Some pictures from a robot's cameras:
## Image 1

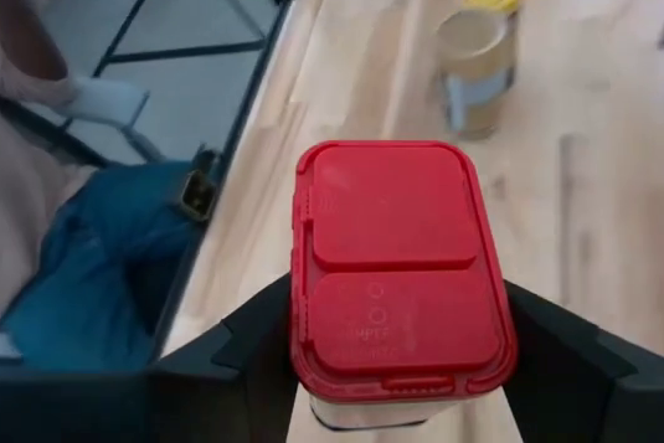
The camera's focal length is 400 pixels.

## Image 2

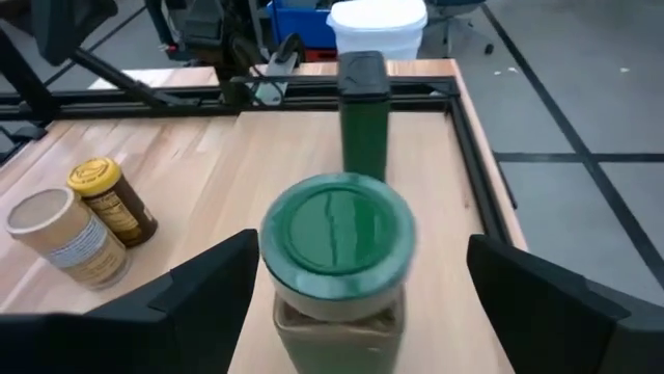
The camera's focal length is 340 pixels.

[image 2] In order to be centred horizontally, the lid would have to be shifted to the right.
